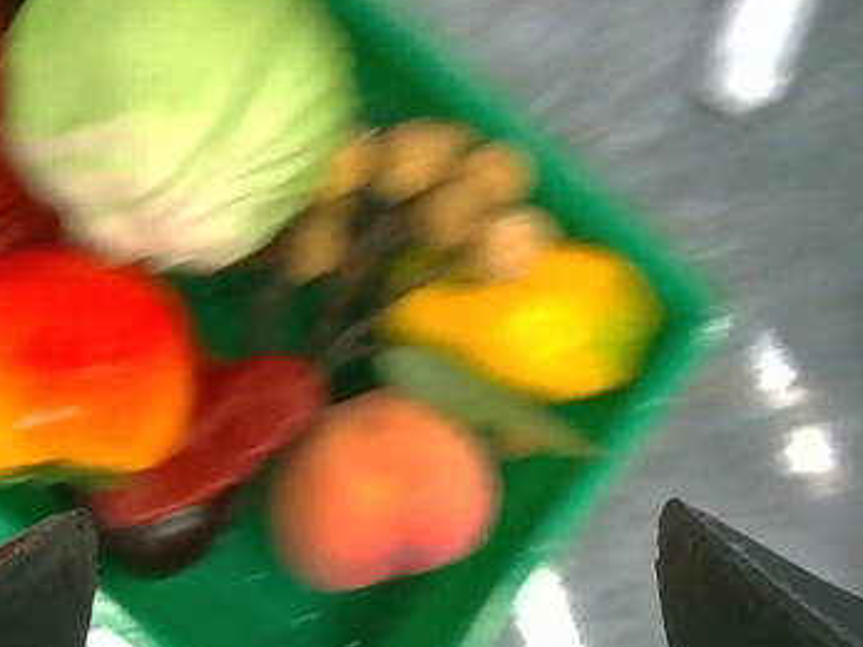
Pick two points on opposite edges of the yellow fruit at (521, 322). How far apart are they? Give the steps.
True size: about 5.6 cm
Edge pixels: (497, 379), (555, 244)
Apparent size = sqrt((555 - 497)^2 + (379 - 244)^2) = 147 px
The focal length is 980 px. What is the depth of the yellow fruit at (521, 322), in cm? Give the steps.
Depth = focal length * true size / apparent size = 980 * 5.6 / 147 = 37.3 cm
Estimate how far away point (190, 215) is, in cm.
27.6
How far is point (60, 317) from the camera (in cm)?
26.2
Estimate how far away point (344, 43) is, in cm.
39.0
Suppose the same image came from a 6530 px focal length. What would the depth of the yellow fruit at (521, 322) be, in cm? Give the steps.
Depth = focal length * true size / apparent size = 6530 * 5.6 / 147 = 248.8 cm
